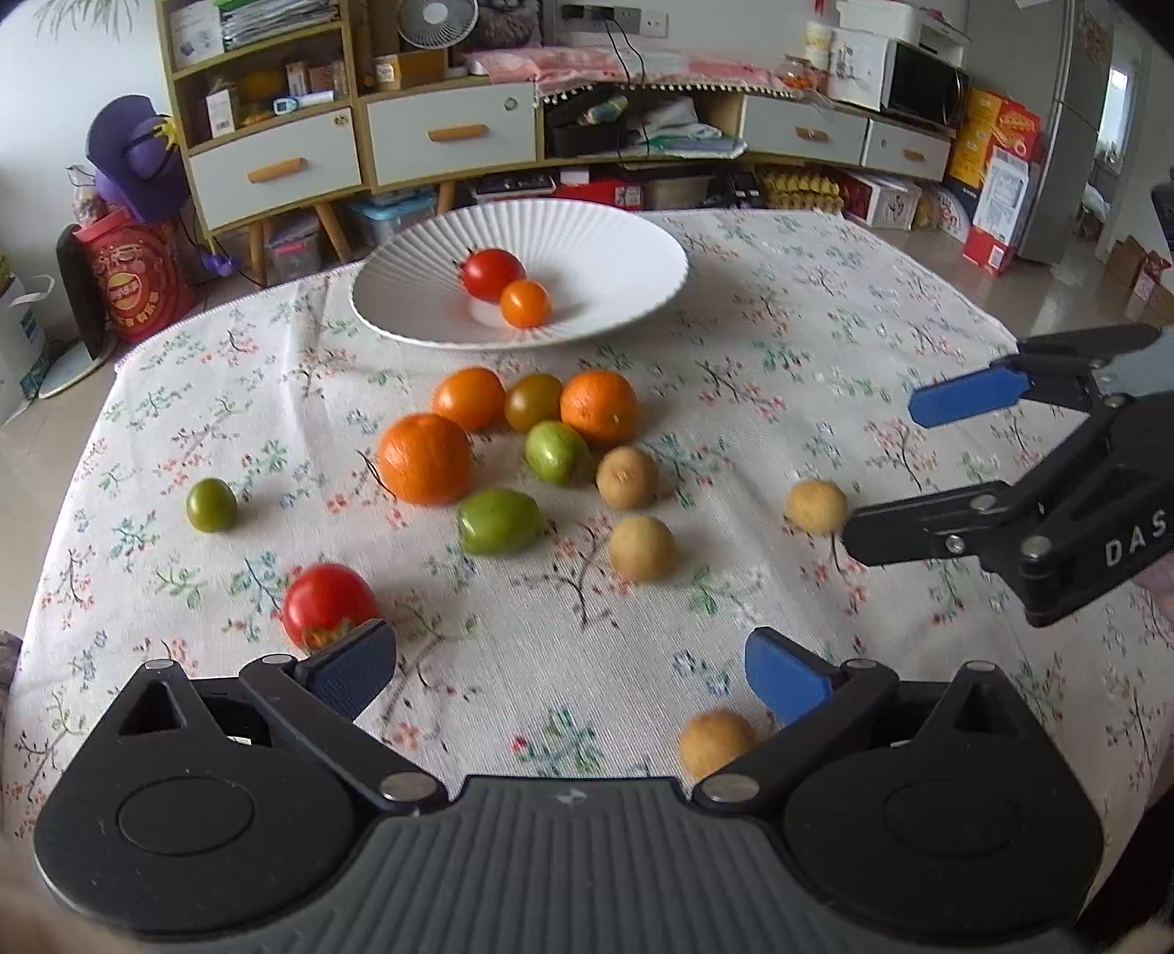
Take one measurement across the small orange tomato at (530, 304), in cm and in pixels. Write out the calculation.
Actual size ~ 3.2 cm
Edge pixels: (498, 304), (552, 304)
Size in pixels = 552 - 498 = 54 px
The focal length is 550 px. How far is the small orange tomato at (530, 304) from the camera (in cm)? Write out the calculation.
Distance from the camera = focal length * actual size / size in pixels = 550 * 3.2 / 54 = 32.6 cm
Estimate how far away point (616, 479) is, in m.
0.23
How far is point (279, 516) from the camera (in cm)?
24.2
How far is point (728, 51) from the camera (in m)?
1.15
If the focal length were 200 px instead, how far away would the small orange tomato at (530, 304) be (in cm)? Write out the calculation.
Distance from the camera = focal length * actual size / size in pixels = 200 * 3.2 / 54 = 11.9 cm
